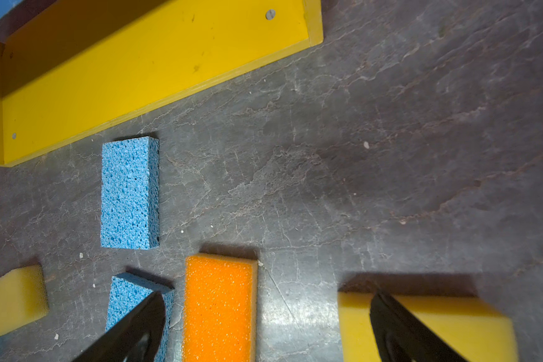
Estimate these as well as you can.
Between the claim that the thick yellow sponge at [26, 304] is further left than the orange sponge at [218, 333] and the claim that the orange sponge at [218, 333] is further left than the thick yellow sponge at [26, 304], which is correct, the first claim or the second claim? The first claim
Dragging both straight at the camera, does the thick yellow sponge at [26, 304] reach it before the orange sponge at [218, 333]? No
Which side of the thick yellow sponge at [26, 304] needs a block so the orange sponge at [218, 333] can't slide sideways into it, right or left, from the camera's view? Right
